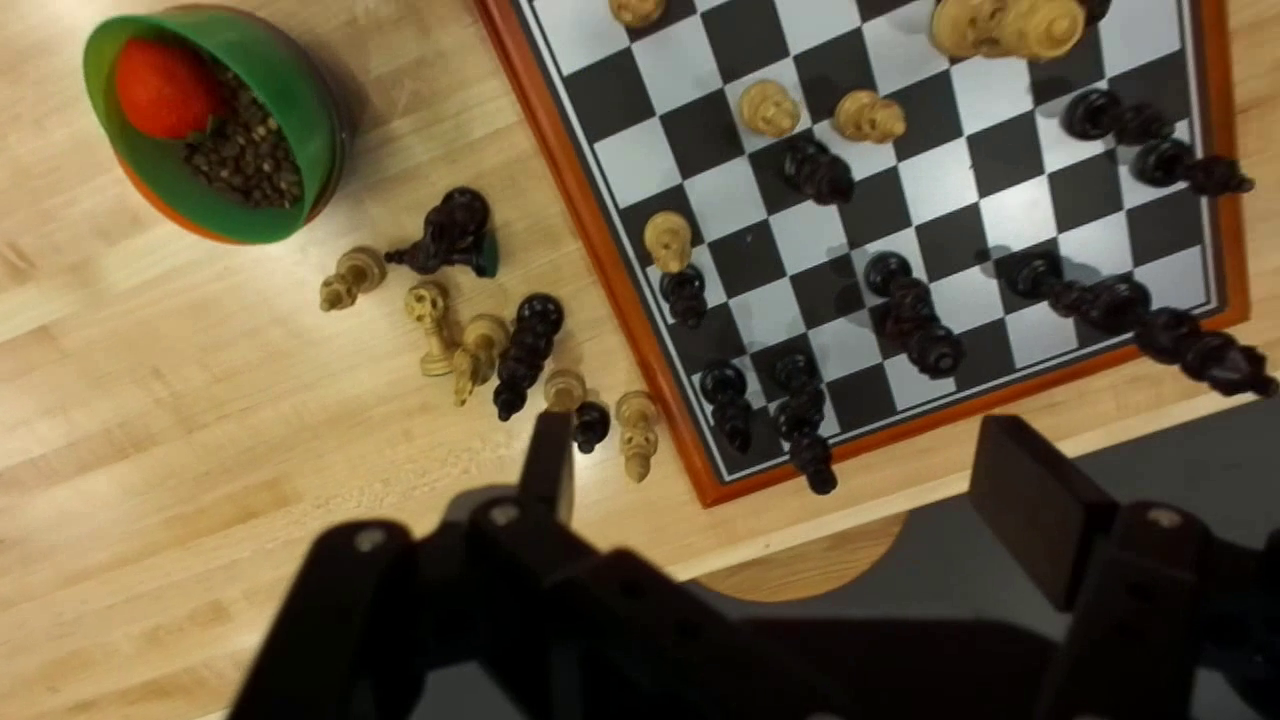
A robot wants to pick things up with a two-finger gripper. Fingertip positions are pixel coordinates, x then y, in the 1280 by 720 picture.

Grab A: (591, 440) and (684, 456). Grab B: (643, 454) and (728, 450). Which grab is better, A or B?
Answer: A

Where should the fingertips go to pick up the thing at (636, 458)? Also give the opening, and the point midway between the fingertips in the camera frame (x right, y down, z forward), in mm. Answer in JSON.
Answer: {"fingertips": [[597, 446], [680, 445]], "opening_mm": 52, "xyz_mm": [-2, 54, 461]}

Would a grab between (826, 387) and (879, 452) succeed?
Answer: No

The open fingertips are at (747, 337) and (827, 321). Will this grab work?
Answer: No

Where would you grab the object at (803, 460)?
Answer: [[769, 459], [851, 447]]

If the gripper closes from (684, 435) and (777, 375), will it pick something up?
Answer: Yes

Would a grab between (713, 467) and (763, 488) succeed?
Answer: No

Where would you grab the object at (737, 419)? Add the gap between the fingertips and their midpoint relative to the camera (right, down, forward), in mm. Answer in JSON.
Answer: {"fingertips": [[696, 416], [766, 402]], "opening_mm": 43, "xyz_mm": [53, 29, 438]}

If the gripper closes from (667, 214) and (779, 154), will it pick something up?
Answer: No

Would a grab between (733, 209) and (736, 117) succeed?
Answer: No

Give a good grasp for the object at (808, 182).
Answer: [[787, 204], [843, 135]]

